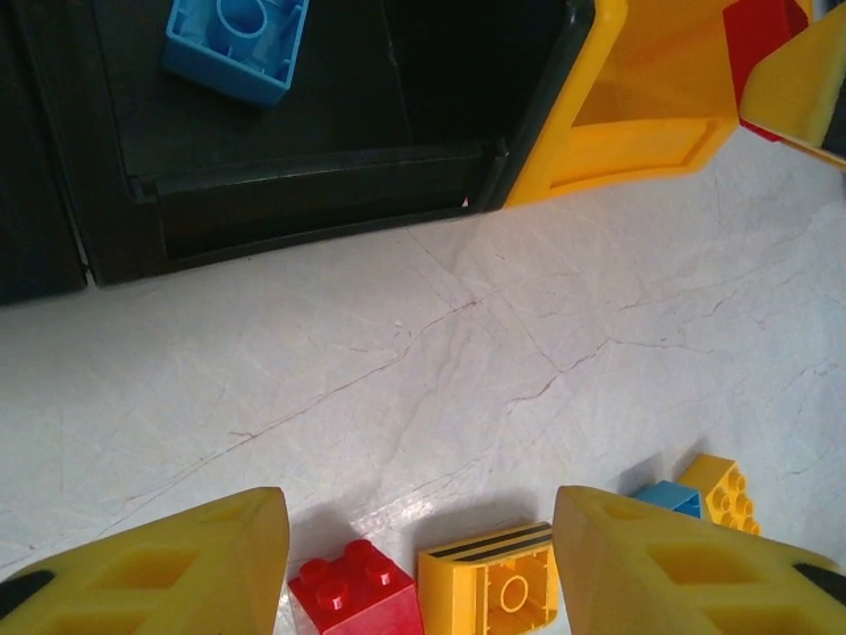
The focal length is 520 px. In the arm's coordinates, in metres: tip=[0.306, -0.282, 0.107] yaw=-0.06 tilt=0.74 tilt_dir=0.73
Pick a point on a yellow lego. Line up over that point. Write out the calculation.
Yellow lego: pixel (492, 589)
Where the gripper would land: (271, 440)
Error right in the picture ≈ 0.076 m
Error up in the picture ≈ -0.060 m
Picture right, in the arm's axes = (cos(yaw), sin(yaw)) = (cos(-0.06), sin(-0.06)) = (0.998, -0.060)
Picture up, in the arm's axes = (-sin(yaw), cos(yaw)) = (0.060, 0.998)
Move = error right × picture right + error up × picture up = 0.076 × (0.998, -0.060) + (-0.060) × (0.060, 0.998) = (0.072, -0.064) m
New position = tip + move = (0.306, -0.282) + (0.072, -0.064) = (0.378, -0.346) m
Distance to move = √(0.072² + (-0.064)²) = 0.096 m
Lined up to begin with (within 0.02 m)? 0.096 ≥ 0.02, so no
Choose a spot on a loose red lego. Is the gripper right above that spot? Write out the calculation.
Loose red lego: pixel (354, 589)
Where the gripper would land: (271, 440)
Error right in the picture ≈ 0.019 m
Error up in the picture ≈ -0.044 m
Picture right, in the arm's axes = (cos(yaw), sin(yaw)) = (cos(-0.06), sin(-0.06)) = (0.998, -0.060)
Picture up, in the arm's axes = (-sin(yaw), cos(yaw)) = (0.060, 0.998)
Move = error right × picture right + error up × picture up = 0.019 × (0.998, -0.060) + (-0.044) × (0.060, 0.998) = (0.016, -0.045) m
New position = tip + move = (0.306, -0.282) + (0.016, -0.045) = (0.322, -0.327) m
Distance to move = √(0.016² + (-0.045)²) = 0.048 m
Lined up (within 0.02 m)? 0.048 ≥ 0.02, so no
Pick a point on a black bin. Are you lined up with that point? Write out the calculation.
Black bin: pixel (304, 172)
Where the gripper would land: (271, 440)
Error right in the picture ≈ -0.008 m (measured in the arm's xy plane; from this camera angle, the point appears right of the landing spot)
Error up in the picture ≈ 0.071 m
Picture right, in the arm's axes = (cos(yaw), sin(yaw)) = (cos(-0.06), sin(-0.06)) = (0.998, -0.060)
Picture up, in the arm's axes = (-sin(yaw), cos(yaw)) = (0.060, 0.998)
Move = error right × picture right + error up × picture up = -0.008 × (0.998, -0.060) + 0.071 × (0.060, 0.998) = (-0.004, 0.071) m
New position = tip + move = (0.306, -0.282) + (-0.004, 0.071) = (0.302, -0.211) m
Distance to move = √((-0.004)² + 0.071²) = 0.071 m
Lined up (within 0.02 m)? 0.071 ≥ 0.02, so no
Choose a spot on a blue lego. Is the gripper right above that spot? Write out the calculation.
Blue lego: pixel (238, 40)
Where the gripper would land: (271, 440)
Error right in the picture ≈ -0.020 m
Error up in the picture ≈ 0.110 m
Picture right, in the arm's axes = (cos(yaw), sin(yaw)) = (cos(-0.06), sin(-0.06)) = (0.998, -0.060)
Picture up, in the arm's axes = (-sin(yaw), cos(yaw)) = (0.060, 0.998)
Move = error right × picture right + error up × picture up = -0.020 × (0.998, -0.060) + 0.110 × (0.060, 0.998) = (-0.013, 0.111) m
New position = tip + move = (0.306, -0.282) + (-0.013, 0.111) = (0.293, -0.171) m
Distance to move = √((-0.013)² + 0.111²) = 0.112 m
Lined up (within 0.02 m)? 0.112 ≥ 0.02, so no
